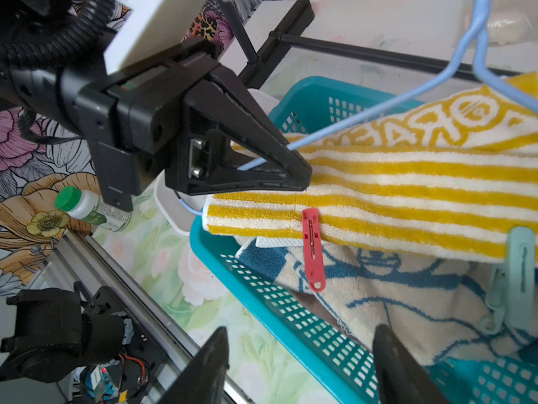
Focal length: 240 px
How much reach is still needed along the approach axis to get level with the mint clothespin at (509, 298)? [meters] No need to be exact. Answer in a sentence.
The axial distance from the jaws to the mint clothespin at (509, 298) is 0.05 meters.
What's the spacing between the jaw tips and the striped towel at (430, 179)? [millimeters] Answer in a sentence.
The Euclidean distance from the gripper fingertips to the striped towel at (430, 179) is 137 millimeters.
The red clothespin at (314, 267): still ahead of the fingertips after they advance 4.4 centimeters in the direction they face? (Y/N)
Y
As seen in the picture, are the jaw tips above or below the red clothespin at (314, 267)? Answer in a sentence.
In the picture, the jaw tips are below the red clothespin at (314, 267).
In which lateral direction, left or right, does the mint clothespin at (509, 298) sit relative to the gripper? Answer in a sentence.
The mint clothespin at (509, 298) lies to the gripper's right.
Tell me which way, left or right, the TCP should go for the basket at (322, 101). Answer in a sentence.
With the gripper as reference, the basket at (322, 101) sits to the right.
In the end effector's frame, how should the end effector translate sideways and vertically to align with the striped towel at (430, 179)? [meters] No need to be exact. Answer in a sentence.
The in-plane displacement from the gripper axis to the striped towel at (430, 179) amounts to 0.09 meters right and 0.02 meters up.
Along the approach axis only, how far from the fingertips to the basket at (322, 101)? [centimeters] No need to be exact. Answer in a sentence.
In the pointing direction, the distance still to close between the jaws and the basket at (322, 101) is 29 centimeters.
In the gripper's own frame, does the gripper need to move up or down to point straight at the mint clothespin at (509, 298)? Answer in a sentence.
In the gripper's own frame, pointing straight at the mint clothespin at (509, 298) requires the gripper to move down.
